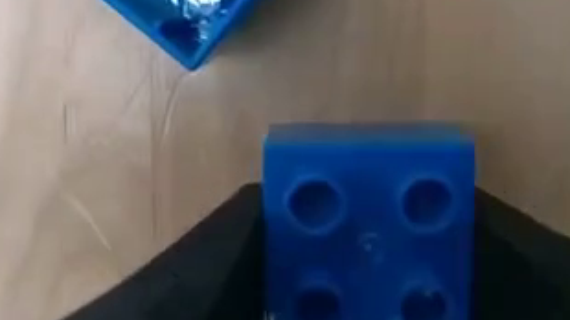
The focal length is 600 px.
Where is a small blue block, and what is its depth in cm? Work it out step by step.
Position in the image: (370, 232)
Opposite edges: (265, 232), (471, 232)
Size in the image = 471 - 265 = 206 px
Actual size: about 3.1 cm
Depth = focal length * actual size / size in the image = 600 * 3.1 / 206 = 9.0 cm
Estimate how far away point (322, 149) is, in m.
0.088
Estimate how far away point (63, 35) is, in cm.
10.1
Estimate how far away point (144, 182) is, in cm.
10.7
